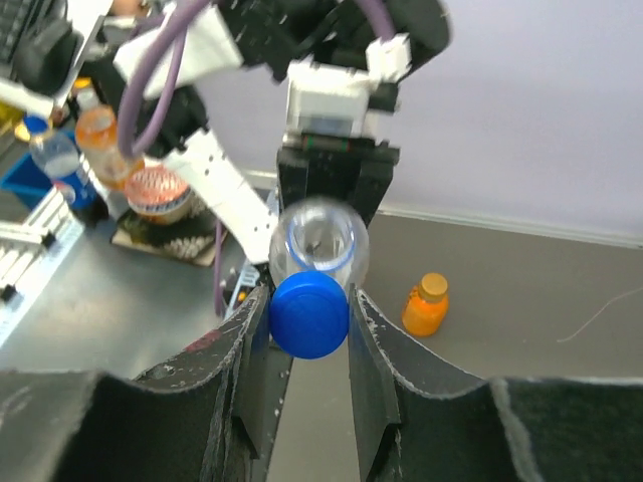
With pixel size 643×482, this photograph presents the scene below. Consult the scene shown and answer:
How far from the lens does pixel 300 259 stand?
18.2 centimetres

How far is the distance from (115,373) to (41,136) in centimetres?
39.6

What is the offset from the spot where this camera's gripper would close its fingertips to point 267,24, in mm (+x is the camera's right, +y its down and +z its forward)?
(-37, -188, 148)

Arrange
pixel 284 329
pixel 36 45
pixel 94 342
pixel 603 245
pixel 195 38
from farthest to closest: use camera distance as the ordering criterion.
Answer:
pixel 603 245 > pixel 94 342 > pixel 36 45 > pixel 195 38 > pixel 284 329

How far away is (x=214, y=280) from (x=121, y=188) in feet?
1.03

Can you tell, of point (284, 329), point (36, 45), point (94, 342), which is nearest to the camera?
point (284, 329)

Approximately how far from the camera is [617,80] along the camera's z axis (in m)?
0.61

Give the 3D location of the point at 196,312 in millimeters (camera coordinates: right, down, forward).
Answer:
(-213, 117, 670)

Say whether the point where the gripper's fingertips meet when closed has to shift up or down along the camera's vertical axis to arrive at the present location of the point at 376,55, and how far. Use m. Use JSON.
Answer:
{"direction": "up", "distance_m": 0.117}

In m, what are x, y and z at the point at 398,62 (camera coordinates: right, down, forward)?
(0.039, -0.093, 0.200)

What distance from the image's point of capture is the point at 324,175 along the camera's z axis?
10.70 inches

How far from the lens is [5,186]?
4.217ft

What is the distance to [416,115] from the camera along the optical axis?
2.375 feet

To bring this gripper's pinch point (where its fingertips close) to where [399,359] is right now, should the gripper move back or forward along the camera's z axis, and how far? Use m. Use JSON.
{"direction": "back", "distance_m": 0.066}

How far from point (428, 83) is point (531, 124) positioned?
0.20m

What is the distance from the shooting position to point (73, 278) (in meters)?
0.71

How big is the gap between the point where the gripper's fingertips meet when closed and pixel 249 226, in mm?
408

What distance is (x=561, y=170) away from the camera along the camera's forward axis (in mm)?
757

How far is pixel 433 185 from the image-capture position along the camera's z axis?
0.84 m

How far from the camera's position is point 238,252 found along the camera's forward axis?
75.4 cm

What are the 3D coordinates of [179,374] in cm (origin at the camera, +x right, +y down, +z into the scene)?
(-2.6, 2.4, 7.2)

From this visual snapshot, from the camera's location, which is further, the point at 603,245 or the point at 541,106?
the point at 603,245

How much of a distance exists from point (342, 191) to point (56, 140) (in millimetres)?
596

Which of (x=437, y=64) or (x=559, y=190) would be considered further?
(x=559, y=190)

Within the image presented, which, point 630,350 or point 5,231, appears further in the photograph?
point 5,231

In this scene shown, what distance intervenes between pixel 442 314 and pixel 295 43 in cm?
45.7

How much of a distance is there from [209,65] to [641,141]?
73.9 cm
